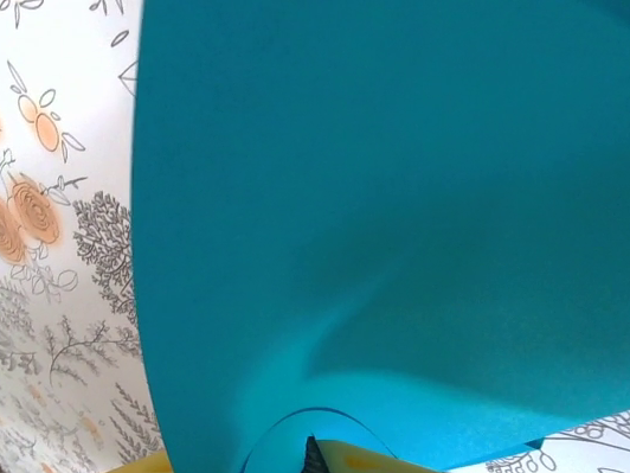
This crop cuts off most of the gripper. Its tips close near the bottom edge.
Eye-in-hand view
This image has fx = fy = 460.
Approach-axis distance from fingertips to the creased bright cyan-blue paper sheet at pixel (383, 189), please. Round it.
About 0.01 meters

